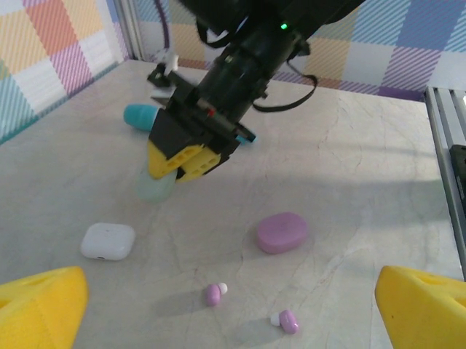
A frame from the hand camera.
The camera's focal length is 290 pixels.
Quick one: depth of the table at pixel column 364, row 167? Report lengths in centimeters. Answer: 43.6
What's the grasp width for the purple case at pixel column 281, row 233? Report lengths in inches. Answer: 2.4
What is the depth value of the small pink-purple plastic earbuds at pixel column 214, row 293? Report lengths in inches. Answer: 11.5
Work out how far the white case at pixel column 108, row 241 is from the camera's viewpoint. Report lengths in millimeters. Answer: 329
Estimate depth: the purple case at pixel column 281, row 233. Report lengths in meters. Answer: 0.333
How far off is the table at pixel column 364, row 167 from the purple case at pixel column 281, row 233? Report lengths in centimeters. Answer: 19.6
